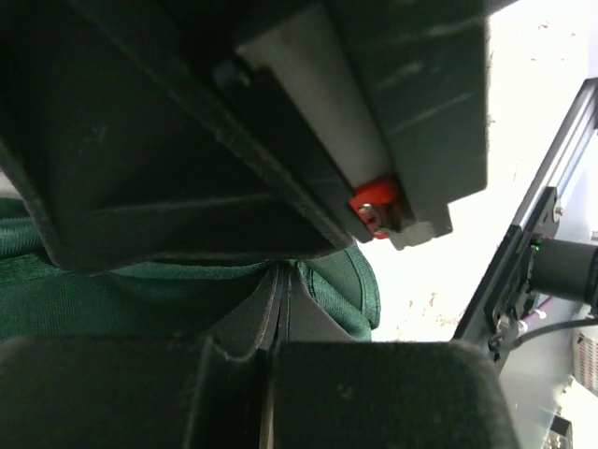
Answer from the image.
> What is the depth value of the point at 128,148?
60 millimeters.
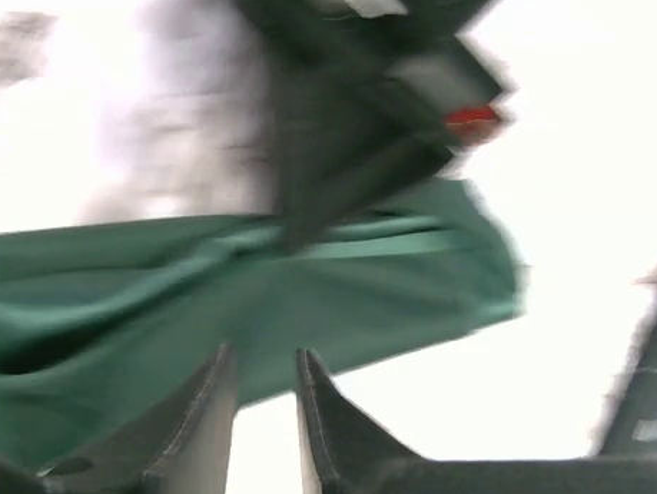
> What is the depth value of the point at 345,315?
233 millimeters.
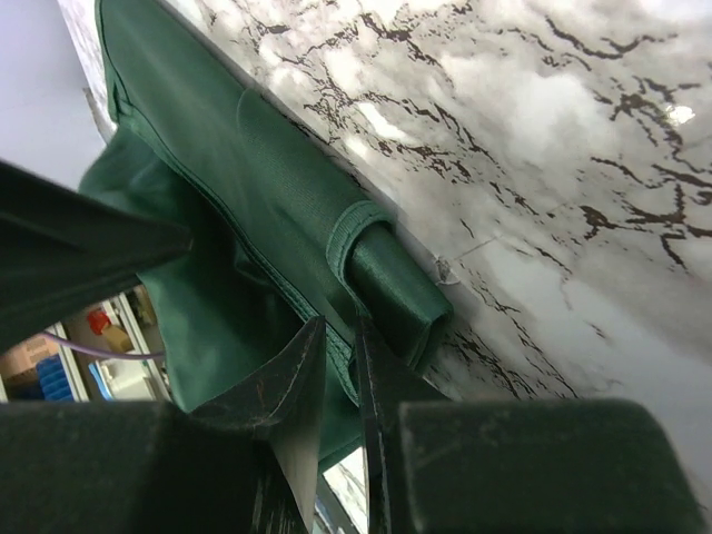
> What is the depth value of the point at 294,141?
136 millimeters.
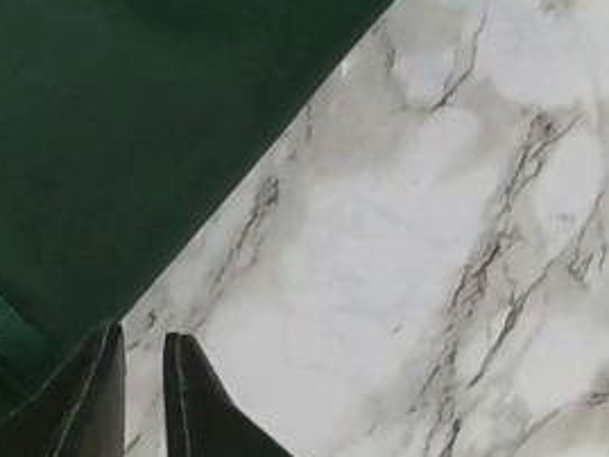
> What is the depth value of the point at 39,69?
176 millimeters.
